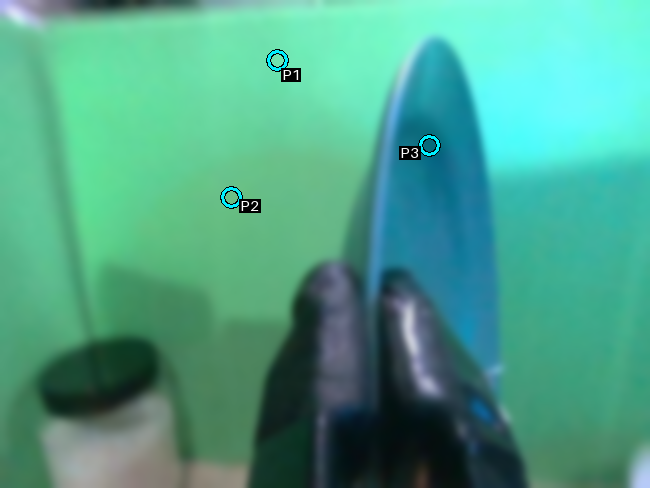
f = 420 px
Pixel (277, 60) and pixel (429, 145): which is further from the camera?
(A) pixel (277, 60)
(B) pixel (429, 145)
A
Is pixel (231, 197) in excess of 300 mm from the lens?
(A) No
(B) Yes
B
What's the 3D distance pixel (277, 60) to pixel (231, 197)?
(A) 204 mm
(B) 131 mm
B
